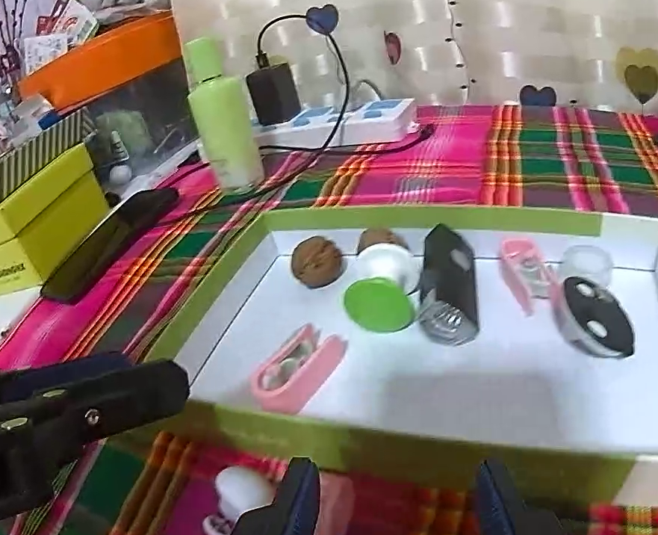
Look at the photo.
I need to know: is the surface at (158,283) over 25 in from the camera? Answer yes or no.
no
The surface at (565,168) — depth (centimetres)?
33.4 cm or so.
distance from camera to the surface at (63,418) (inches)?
About 4.1 in from the camera.
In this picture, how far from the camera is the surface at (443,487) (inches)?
5.9 in, roughly.
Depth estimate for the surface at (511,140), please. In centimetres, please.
That's 40.2 cm.
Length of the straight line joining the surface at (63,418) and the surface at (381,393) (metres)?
Just about 0.134 m.
